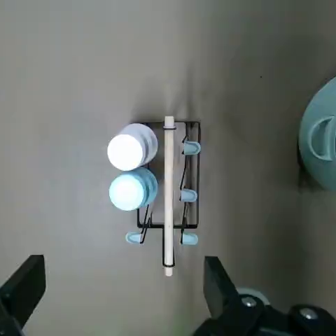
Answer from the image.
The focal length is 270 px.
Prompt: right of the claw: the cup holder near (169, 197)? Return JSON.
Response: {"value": true}

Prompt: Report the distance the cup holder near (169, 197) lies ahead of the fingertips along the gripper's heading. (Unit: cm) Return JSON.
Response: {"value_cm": 25.5}

